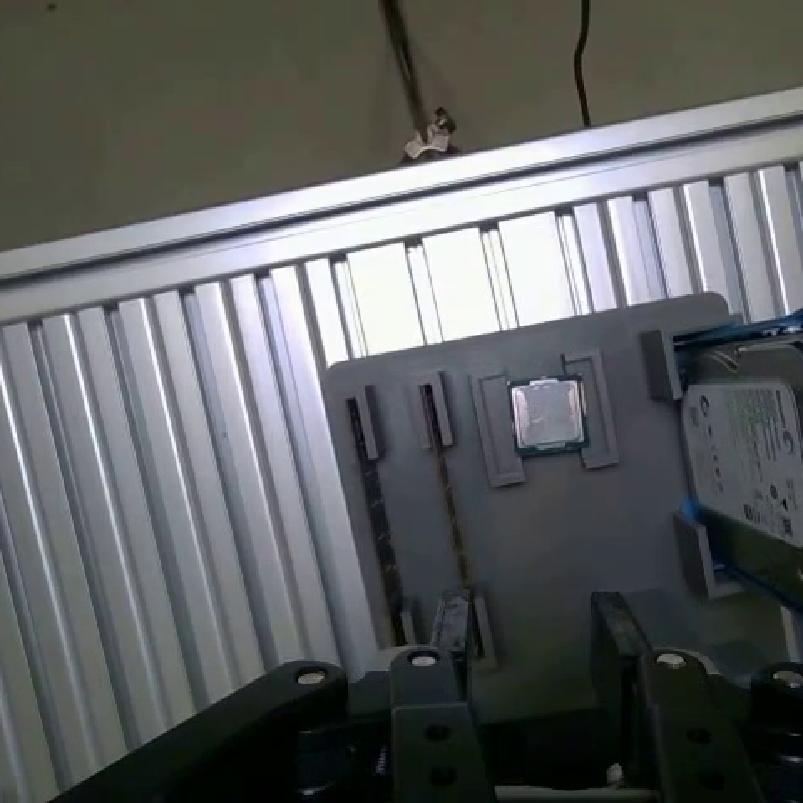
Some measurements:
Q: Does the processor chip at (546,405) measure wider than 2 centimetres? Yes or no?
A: Yes
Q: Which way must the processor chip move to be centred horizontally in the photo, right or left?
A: left
